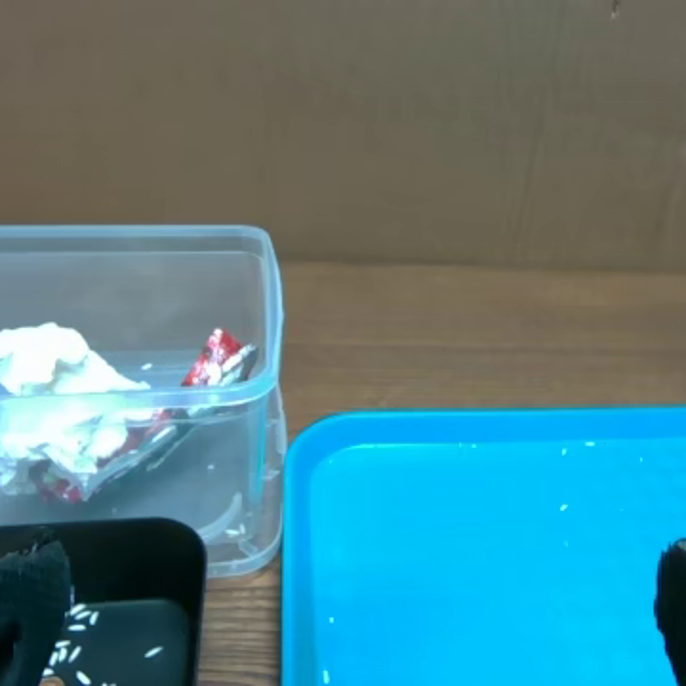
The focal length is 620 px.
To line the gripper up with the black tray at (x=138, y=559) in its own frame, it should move 10 centimeters left and 13 centimeters down.
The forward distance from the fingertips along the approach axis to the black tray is 13 centimeters.
